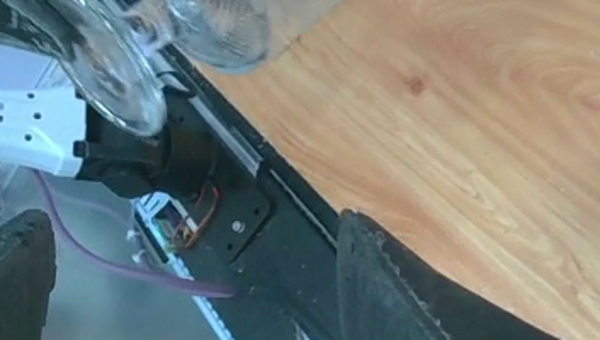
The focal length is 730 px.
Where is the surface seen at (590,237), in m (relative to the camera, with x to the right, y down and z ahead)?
(0.176, 0.041, 0.473)

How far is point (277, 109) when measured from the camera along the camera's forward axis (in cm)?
64.6

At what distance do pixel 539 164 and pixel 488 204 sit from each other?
0.141ft

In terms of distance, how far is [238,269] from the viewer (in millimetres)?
631

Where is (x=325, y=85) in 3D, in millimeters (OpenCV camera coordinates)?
(19, -71, 620)

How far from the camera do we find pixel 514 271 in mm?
496

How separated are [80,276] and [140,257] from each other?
96 millimetres

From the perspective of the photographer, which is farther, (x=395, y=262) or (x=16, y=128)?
(x=16, y=128)

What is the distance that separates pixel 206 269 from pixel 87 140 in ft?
0.553

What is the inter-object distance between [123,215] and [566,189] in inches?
17.01

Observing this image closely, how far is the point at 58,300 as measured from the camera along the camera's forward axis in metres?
0.772

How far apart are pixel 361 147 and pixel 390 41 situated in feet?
0.287

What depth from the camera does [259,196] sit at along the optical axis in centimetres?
63.1

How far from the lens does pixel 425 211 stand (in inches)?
21.31

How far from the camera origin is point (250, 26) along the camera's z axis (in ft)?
0.731

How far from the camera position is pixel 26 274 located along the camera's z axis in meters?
0.122

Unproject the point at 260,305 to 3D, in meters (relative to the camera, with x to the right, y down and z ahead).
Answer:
(-0.034, 0.111, 0.607)

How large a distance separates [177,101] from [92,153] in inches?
7.03

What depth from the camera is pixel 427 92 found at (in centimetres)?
56.1
